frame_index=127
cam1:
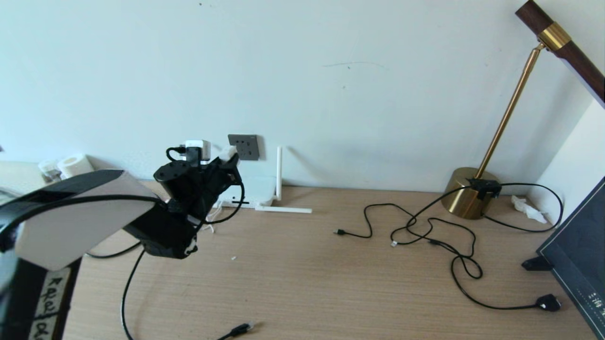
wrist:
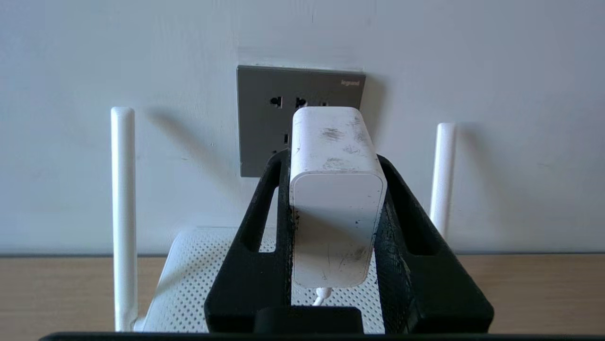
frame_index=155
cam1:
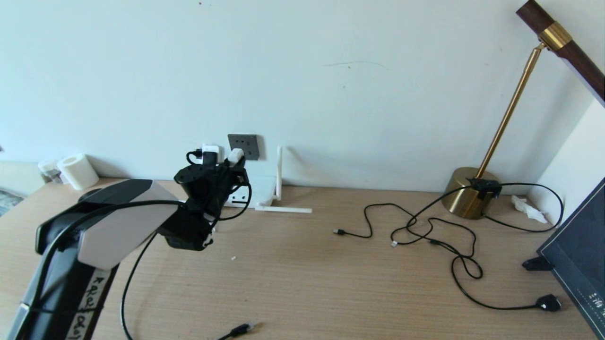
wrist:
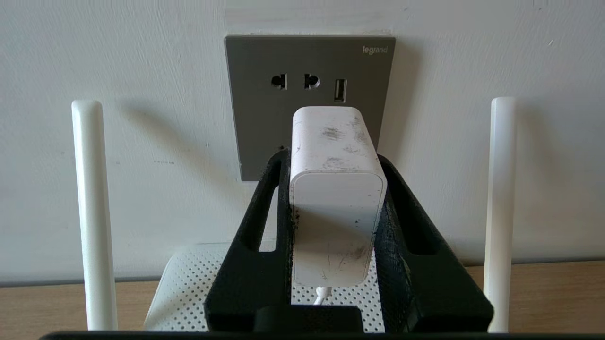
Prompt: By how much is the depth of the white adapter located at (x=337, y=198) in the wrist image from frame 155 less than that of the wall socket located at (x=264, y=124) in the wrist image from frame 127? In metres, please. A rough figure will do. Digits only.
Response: 0.13

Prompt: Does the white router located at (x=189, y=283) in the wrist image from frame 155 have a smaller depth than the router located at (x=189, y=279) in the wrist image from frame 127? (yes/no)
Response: Yes.

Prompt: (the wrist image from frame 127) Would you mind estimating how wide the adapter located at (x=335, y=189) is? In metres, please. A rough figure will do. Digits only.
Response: 0.03

